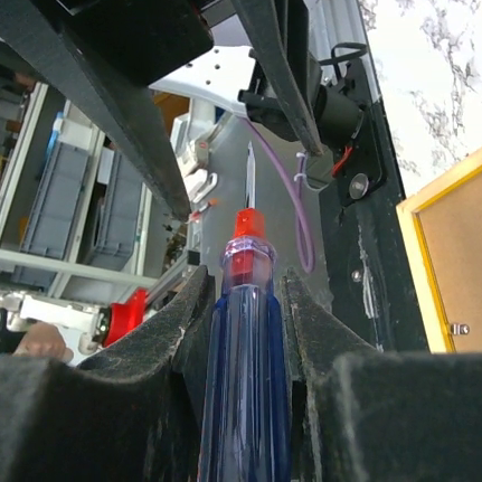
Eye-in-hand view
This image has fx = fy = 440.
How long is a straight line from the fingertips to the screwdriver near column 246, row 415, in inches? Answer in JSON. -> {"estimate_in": 2.2}
